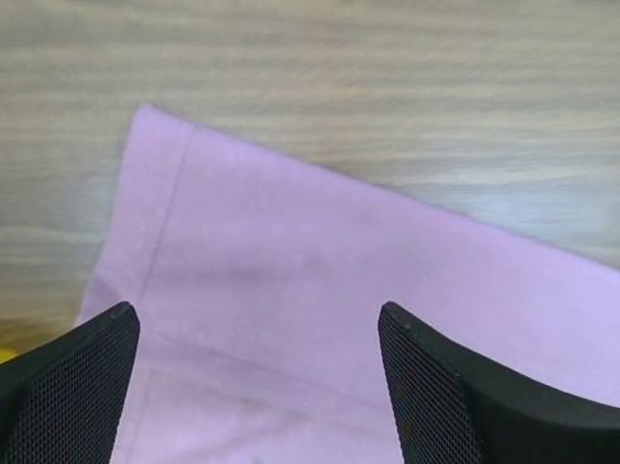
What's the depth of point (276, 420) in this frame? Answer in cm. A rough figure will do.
23 cm.
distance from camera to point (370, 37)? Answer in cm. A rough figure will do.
23 cm.
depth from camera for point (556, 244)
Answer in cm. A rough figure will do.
24 cm.
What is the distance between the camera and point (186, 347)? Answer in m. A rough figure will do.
0.23 m.
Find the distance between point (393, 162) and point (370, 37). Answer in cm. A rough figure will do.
6 cm.
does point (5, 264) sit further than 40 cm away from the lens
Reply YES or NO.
NO.
